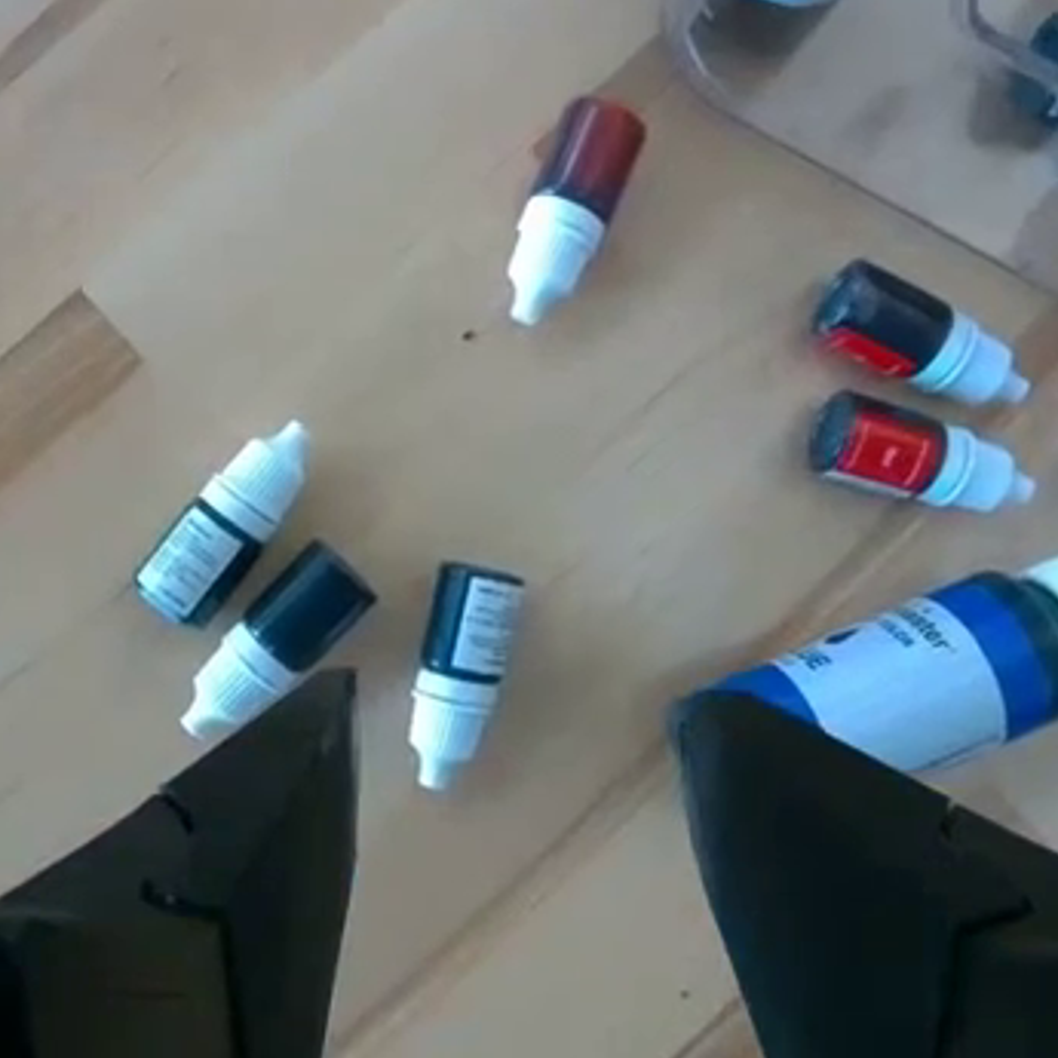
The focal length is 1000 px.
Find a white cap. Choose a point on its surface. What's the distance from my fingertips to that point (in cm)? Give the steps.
Where the fingertips would meet: at (533, 723), depth: about 11.0 cm
White cap: at (559, 228), depth: about 21.3 cm
Ahead = object depth - fingertip depth = 21.3 - 11.0 = 10.3 cm
Right of the fingertips: about 1.5 cm
Down from the fingertips: about -8.8 cm
Total distance = sqrt(ahead^2 + right^2 + down^2) = sqrt(10.3^2 + 1.5^2 + (-8.8)^2) = 13.6 cm
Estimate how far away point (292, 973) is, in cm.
7.5
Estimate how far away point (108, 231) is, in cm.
22.0
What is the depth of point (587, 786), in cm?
22.6
